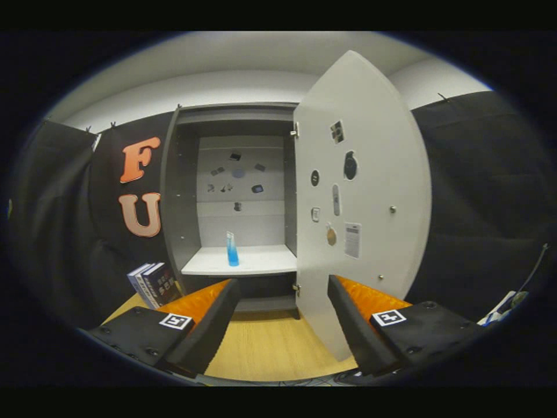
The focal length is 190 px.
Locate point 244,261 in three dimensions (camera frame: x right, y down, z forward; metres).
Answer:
(-0.114, 0.199, 0.604)

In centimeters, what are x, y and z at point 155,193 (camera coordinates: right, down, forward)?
(-56.5, -9.0, 74.5)

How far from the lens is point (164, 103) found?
901 mm

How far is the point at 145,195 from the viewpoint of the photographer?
28.91 inches

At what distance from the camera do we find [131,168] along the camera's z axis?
0.70m

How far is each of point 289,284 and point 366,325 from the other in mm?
819

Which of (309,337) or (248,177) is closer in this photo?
(309,337)

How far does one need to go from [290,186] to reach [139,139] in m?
0.81

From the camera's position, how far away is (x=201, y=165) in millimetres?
742

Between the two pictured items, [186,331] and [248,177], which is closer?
[186,331]

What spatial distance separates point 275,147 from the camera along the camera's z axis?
802mm

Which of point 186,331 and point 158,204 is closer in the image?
point 186,331

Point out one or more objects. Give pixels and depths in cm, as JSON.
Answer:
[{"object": "slim blue bottle", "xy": [232, 249], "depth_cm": 58.7}, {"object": "grey cabinet", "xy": [185, 191], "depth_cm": 61.0}, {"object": "wooden tabletop", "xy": [267, 348], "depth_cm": 47.2}, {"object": "white shelf", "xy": [267, 264], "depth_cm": 58.6}]

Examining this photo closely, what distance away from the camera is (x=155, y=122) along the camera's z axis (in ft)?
2.34

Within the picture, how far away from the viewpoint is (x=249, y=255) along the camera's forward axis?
671 millimetres

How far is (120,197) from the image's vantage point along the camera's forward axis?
703 mm

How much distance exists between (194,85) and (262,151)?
884mm

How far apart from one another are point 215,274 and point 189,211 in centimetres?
28.7
